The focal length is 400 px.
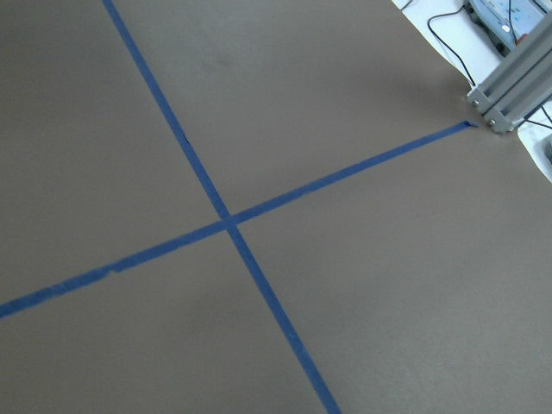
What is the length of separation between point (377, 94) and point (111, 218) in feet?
1.11

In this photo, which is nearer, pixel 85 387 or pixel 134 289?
pixel 85 387

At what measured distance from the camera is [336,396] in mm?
306

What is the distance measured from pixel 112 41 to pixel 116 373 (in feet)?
1.07

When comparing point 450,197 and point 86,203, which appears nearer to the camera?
point 86,203

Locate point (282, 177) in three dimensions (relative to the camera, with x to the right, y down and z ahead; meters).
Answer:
(0.005, -0.028, 0.391)

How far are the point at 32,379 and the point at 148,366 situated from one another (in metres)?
0.07

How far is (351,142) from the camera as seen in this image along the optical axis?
0.44 meters

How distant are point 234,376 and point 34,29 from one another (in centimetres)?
38.2

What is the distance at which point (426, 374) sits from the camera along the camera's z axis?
0.33 metres

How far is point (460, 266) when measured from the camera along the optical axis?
39.7cm

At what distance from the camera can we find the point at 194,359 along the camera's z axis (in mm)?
291

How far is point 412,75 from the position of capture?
1.722 feet

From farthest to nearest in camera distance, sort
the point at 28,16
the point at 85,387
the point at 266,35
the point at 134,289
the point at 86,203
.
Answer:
the point at 266,35, the point at 28,16, the point at 86,203, the point at 134,289, the point at 85,387

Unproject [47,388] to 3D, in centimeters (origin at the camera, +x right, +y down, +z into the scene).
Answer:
(-15.0, 12.0, 25.9)

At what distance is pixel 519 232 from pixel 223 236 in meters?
0.33

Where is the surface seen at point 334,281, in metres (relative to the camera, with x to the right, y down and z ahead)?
(0.050, 0.067, 0.352)

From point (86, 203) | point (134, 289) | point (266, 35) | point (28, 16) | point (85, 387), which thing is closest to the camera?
point (85, 387)

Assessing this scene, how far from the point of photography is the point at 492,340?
1.202ft

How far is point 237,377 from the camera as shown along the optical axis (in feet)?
0.96

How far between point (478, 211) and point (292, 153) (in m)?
0.22

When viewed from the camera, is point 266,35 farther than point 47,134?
Yes

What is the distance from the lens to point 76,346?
0.903ft
